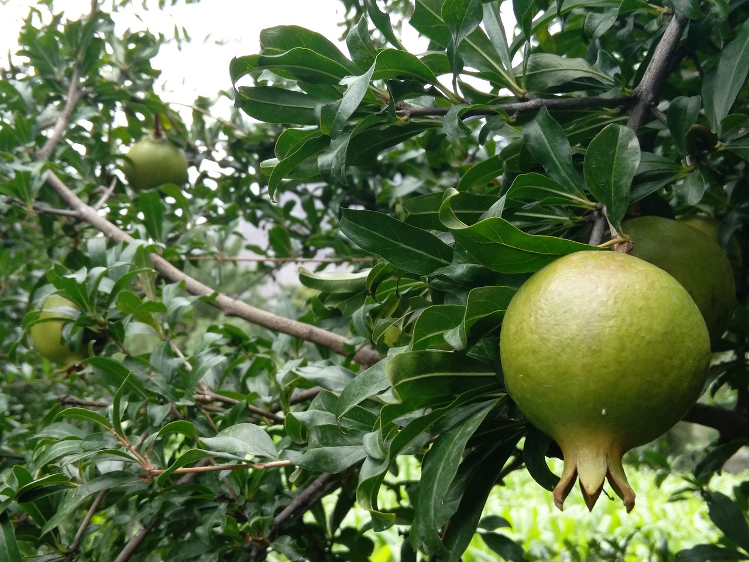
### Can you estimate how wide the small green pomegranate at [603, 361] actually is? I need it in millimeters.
About 75 millimeters, judging by the image.

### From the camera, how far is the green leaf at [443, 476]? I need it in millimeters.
332 millimeters or so.

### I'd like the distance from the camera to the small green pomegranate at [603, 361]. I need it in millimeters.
It's roughly 290 millimeters from the lens.

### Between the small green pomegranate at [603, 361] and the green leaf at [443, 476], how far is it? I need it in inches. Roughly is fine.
Close to 3 inches.

